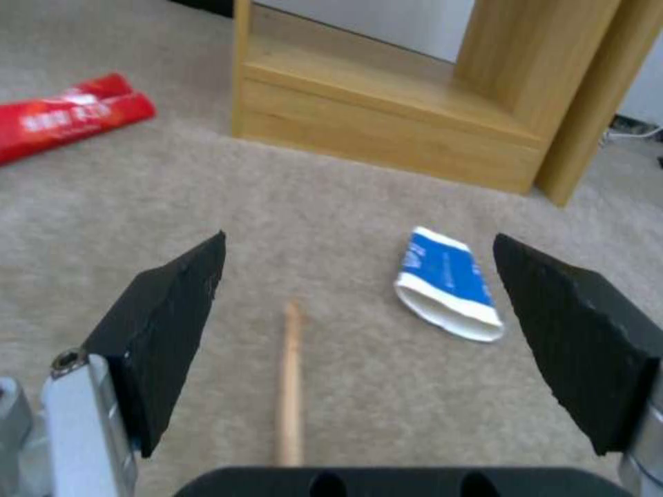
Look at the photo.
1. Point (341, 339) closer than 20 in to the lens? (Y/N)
Y
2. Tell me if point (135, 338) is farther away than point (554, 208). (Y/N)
N
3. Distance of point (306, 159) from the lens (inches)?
23.0 in
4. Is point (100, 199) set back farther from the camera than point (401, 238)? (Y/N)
N
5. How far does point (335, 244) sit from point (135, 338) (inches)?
15.3 in
